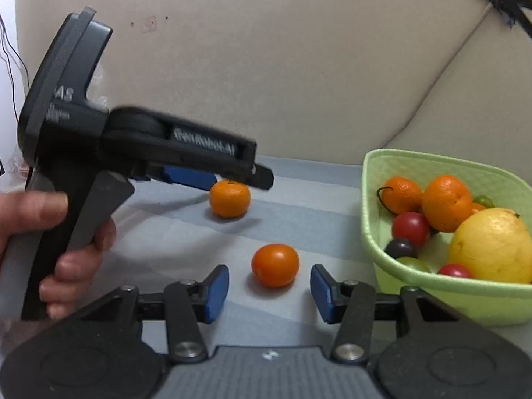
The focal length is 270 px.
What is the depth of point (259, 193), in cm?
28.5
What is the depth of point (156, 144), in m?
0.111
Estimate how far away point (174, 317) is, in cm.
7.2
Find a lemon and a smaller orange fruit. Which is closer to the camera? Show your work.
Lemon: pixel (493, 246), depth ≈ 11.2 cm
Smaller orange fruit: pixel (275, 265), depth ≈ 16.2 cm
Comparison: 11.2 < 16.2
Answer: lemon
